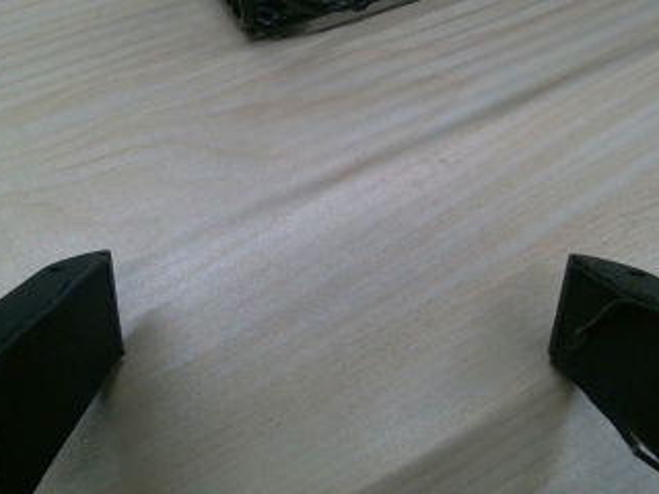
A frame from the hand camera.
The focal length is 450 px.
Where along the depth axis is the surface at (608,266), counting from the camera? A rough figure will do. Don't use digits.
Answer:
Eight centimetres.
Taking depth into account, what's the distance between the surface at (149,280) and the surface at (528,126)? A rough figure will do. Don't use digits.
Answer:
Eleven centimetres.
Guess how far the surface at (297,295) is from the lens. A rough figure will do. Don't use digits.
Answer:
Eleven centimetres.
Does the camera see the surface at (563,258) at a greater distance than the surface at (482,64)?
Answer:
No.
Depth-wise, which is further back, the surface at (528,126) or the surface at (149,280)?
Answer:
The surface at (528,126).
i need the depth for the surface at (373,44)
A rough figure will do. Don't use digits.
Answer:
Fourteen centimetres.
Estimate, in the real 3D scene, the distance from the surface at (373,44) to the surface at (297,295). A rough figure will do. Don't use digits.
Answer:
Nine centimetres.
